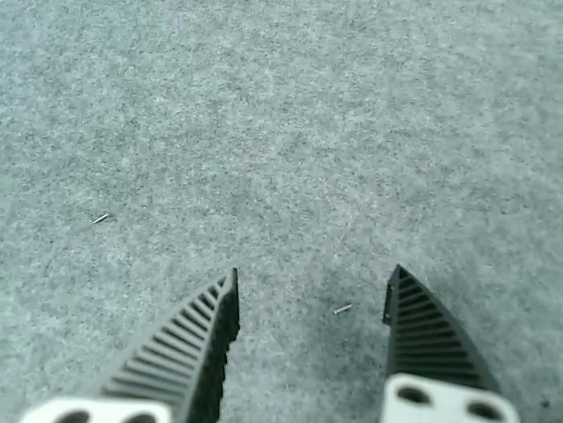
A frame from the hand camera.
Is point (101, 303) at less than 7 centimetres from the camera? (yes/no)
Answer: no
At what distance from the camera does point (468, 152) appear? Roughly is fine. Say it as you would aloud.
Answer: eighteen centimetres
Can you estimate how far point (128, 394) is from point (461, 95)? Roughly is fine. Say it as you would aloud.
Answer: eighteen centimetres
